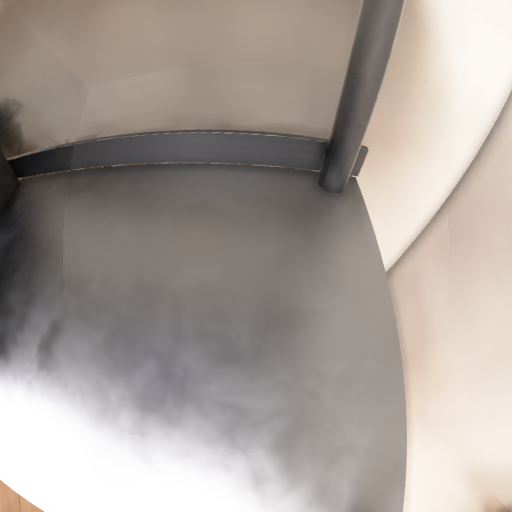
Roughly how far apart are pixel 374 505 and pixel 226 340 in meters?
0.23

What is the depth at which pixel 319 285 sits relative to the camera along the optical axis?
0.26 m

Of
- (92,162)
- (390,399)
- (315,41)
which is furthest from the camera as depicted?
(92,162)

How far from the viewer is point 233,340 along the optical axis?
0.22m

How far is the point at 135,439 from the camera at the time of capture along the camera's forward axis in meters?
0.16

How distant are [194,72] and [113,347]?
381 millimetres

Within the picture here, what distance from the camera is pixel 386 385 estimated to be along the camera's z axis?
19.6 centimetres

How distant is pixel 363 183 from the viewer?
18.20 inches

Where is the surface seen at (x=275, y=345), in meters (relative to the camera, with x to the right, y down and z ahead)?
(0.018, 0.083, 0.218)

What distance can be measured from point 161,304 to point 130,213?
0.473ft

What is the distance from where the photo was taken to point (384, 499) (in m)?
0.13

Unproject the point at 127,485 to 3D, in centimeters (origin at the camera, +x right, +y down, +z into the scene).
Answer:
(-11.5, 20.5, 12.9)

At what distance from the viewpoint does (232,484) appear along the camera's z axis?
0.14 m

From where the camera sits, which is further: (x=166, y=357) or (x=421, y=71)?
(x=421, y=71)

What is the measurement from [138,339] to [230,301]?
0.329ft

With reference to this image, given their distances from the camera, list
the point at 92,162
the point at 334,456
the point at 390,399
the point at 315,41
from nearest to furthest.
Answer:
the point at 334,456 → the point at 390,399 → the point at 315,41 → the point at 92,162

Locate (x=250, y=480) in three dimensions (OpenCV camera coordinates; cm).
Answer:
(-0.5, 19.0, 14.7)

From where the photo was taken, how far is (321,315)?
9.31 inches

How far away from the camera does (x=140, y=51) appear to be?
251mm

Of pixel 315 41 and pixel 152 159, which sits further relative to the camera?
pixel 152 159

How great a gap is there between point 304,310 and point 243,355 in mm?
75

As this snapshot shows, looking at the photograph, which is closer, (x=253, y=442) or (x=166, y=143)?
(x=253, y=442)

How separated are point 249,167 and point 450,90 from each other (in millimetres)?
385
